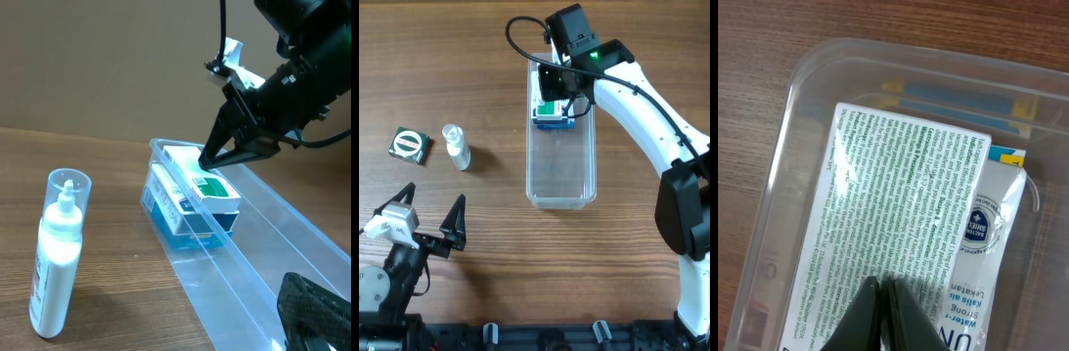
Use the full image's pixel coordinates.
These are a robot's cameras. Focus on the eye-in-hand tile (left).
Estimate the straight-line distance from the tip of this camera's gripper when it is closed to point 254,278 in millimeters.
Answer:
183

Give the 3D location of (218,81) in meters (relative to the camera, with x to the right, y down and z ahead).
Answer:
(0.048, -0.111, 0.384)

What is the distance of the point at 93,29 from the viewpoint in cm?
51.9

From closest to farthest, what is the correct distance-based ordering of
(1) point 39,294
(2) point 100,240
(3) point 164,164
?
(1) point 39,294
(2) point 100,240
(3) point 164,164

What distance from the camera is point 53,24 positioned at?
19.24 inches

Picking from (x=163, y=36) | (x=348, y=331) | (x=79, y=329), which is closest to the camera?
(x=348, y=331)

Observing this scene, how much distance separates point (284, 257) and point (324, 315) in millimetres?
333

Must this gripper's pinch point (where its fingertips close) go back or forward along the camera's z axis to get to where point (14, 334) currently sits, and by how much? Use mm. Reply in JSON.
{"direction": "forward", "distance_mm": 146}

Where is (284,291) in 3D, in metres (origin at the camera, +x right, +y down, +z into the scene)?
(0.032, 0.034, 0.099)

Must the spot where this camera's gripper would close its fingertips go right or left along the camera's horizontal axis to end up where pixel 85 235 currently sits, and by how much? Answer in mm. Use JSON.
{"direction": "left", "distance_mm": 94}

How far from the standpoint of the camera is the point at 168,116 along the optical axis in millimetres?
675

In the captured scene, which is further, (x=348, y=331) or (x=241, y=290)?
(x=241, y=290)

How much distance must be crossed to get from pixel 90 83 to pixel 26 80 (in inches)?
4.39

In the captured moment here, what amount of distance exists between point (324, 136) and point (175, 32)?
1.769 ft

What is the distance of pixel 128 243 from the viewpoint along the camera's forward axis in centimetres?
38.6

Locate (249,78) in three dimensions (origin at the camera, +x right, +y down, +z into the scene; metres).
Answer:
(0.084, -0.112, 0.381)

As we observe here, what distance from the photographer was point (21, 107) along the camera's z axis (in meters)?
0.536

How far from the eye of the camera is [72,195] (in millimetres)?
201

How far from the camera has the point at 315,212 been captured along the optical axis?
2.172 feet

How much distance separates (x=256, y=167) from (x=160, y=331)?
554 millimetres

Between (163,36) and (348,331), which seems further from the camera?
(163,36)

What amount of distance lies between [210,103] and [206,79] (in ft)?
0.188

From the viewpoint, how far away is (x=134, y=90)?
0.612 metres

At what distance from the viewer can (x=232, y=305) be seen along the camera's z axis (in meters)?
0.279

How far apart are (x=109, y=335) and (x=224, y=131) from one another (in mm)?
240

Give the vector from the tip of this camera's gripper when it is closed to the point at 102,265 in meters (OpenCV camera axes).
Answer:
(-0.065, 0.065, 0.247)

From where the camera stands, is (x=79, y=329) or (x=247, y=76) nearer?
(x=79, y=329)
